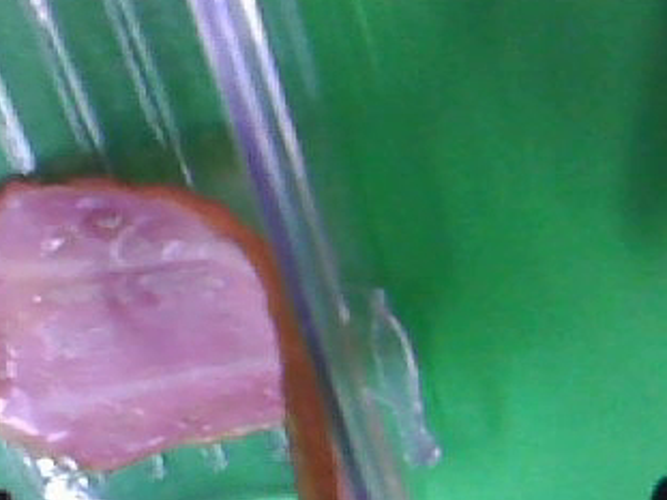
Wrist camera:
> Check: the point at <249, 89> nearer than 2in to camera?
no
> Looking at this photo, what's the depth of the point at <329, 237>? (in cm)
about 15.0cm
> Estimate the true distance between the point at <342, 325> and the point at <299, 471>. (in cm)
about 5.8cm
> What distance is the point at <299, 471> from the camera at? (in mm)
about 99mm
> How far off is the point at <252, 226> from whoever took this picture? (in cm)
about 15.2cm
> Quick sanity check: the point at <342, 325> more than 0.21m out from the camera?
no
